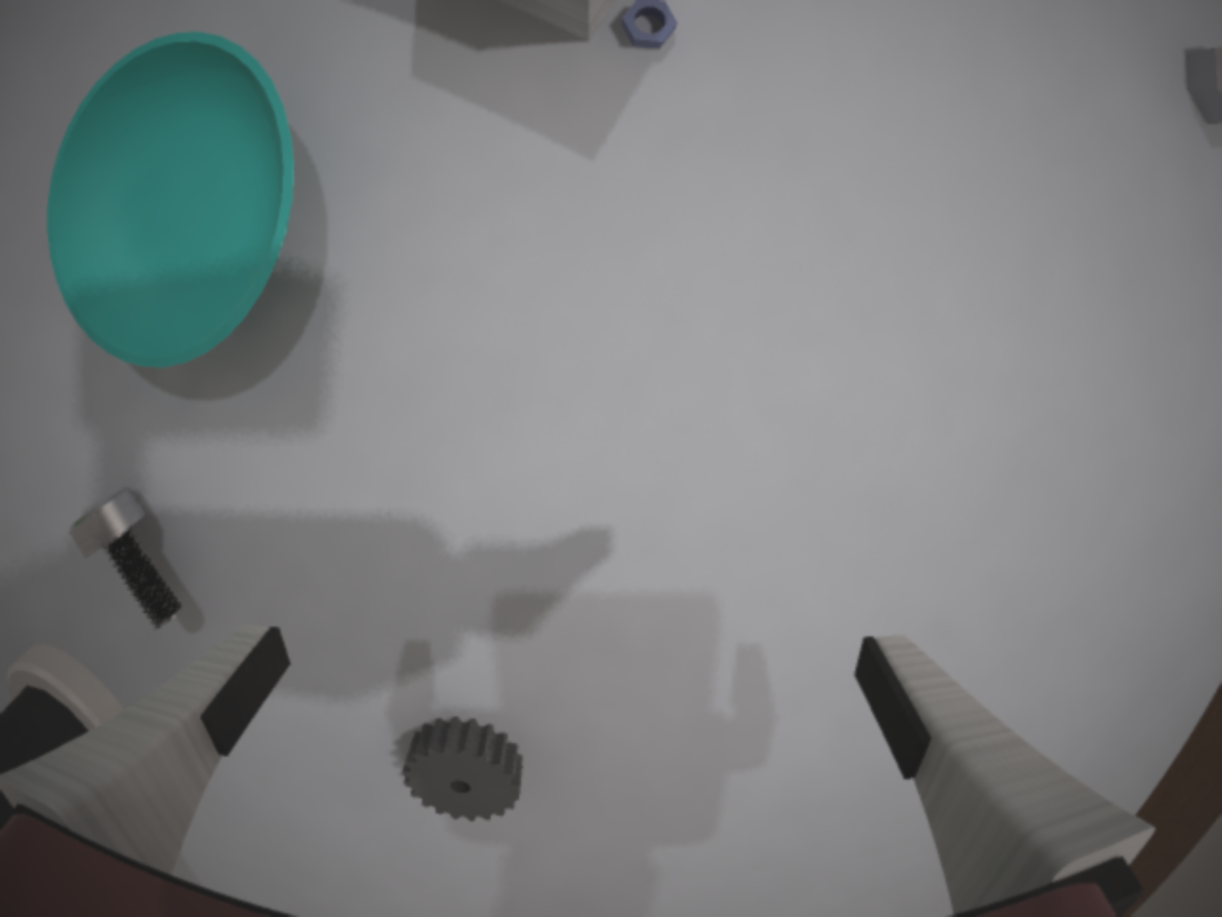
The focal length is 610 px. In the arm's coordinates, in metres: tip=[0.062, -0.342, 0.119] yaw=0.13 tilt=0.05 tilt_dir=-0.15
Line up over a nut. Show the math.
Nut: pixel (653, 10)
Spot straight below the gripper: (573, 467)
Gap right in the picture ≈ 0.023 m
Gap up in the picture ≈ 0.133 m
Picture right, in the arm's axes = (cos(yaw), sin(yaw)) = (cos(0.13), sin(0.13)) = (0.992, 0.130)
Picture up, in the arm's axes = (-sin(yaw), cos(yaw)) = (-0.130, 0.992)
Move = gap right × picture right + gap up × picture up = 0.023 × (0.992, 0.130) + 0.133 × (-0.130, 0.992) = (0.006, 0.135) m
Target = tip + move = (0.062, -0.342) + (0.006, 0.135) = (0.068, -0.207) m
Length of the move = √(0.006² + 0.135²) = 0.135 m
Lined up before moving (within 0.02 m)? 0.135 ≥ 0.02, so no
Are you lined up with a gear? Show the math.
Gear: pixel (463, 768)
Spot straight below the gripper: (573, 467)
Gap right in the picture ≈ -0.046 m
Gap up in the picture ≈ -0.114 m
Picture right, in the arm's axes = (cos(yaw), sin(yaw)) = (cos(0.13), sin(0.13)) = (0.992, 0.130)
Picture up, in the arm's axes = (-sin(yaw), cos(yaw)) = (-0.130, 0.992)
Move = gap right × picture right + gap up × picture up = -0.046 × (0.992, 0.130) + (-0.114) × (-0.130, 0.992) = (-0.031, -0.119) m
Target = tip + move = (0.062, -0.342) + (-0.031, -0.119) = (0.031, -0.461) m
Length of the move = √((-0.031)² + (-0.119)²) = 0.123 m
Lined up (within 0.02 m)? 0.123 ≥ 0.02, so no
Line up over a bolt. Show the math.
Bolt: pixel (126, 554)
Spot straight below the gripper: (573, 467)
Gap right in the picture ≈ -0.163 m
Gap up in the picture ≈ -0.023 m
Picture right, in the arm's axes = (cos(yaw), sin(yaw)) = (cos(0.13), sin(0.13)) = (0.992, 0.130)
Picture up, in the arm's axes = (-sin(yaw), cos(yaw)) = (-0.130, 0.992)
Move = gap right × picture right + gap up × picture up = -0.163 × (0.992, 0.130) + (-0.023) × (-0.130, 0.992) = (-0.159, -0.044) m
Target = tip + move = (0.062, -0.342) + (-0.159, -0.044) = (-0.097, -0.386) m
Length of the move = √((-0.159)² + (-0.044)²) = 0.165 m
Lined up before moving (within 0.02 m)? 0.165 ≥ 0.02, so no
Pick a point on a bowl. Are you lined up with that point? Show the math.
Bowl: pixel (170, 199)
Spot straight below the gripper: (573, 467)
Gap right in the picture ≈ -0.126 m
Gap up in the picture ≈ 0.093 m
Picture right, in the arm's axes = (cos(yaw), sin(yaw)) = (cos(0.13), sin(0.13)) = (0.992, 0.130)
Picture up, in the arm's axes = (-sin(yaw), cos(yaw)) = (-0.130, 0.992)
Move = gap right × picture right + gap up × picture up = -0.126 × (0.992, 0.130) + 0.093 × (-0.130, 0.992) = (-0.137, 0.076) m
Target = tip + move = (0.062, -0.342) + (-0.137, 0.076) = (-0.075, -0.266) m
Length of the move = √((-0.137)² + 0.076²) = 0.157 m
Lined up (within 0.02 m)? 0.157 ≥ 0.02, so no
